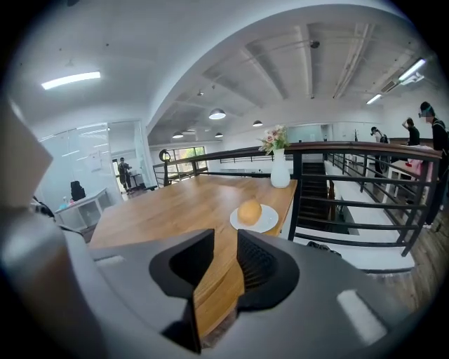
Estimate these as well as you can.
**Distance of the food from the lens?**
Approx. 11.5 inches.

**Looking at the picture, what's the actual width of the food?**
Approx. 3.1 inches.

